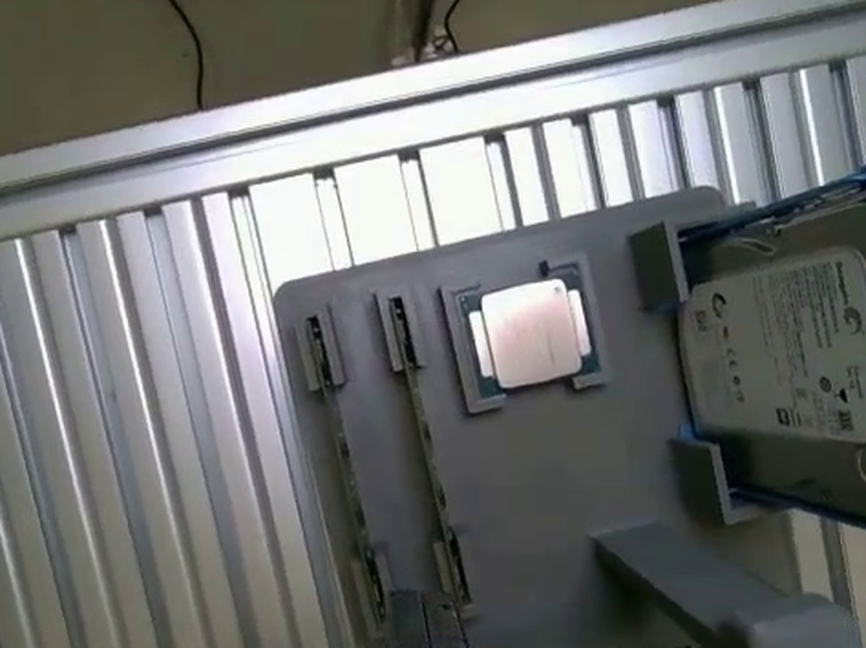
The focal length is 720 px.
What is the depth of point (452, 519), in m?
0.326
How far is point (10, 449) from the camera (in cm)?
33.3
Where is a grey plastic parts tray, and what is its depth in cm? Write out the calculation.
Pixel: (437, 466)
Edge pixels: (322, 500), (685, 417)
Size in the image = √((685 − 322)² + (500 − 417)²) = 372 px
Actual size ≈ 17.0 cm
Depth = focal length × actual size ÷ size in the image = 720 × 17.0 ÷ 372 = 32.9 cm
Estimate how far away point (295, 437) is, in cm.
33.3
